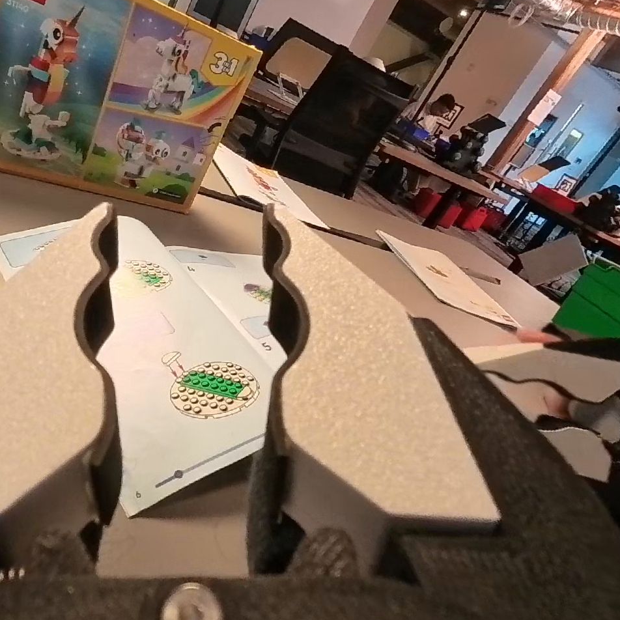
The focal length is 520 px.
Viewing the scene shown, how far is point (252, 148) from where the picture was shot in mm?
2373

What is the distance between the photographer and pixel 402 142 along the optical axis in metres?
3.754

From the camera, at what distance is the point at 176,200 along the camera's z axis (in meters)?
0.416

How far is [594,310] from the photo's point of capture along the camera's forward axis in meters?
0.757

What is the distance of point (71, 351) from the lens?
3.15 inches

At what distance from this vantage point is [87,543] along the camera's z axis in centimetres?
15.9

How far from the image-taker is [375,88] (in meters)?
2.236

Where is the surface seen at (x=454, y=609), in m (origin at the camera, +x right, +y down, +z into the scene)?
(0.014, 0.031, 0.062)

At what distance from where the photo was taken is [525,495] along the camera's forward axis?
75 mm

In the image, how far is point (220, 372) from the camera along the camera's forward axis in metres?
0.244
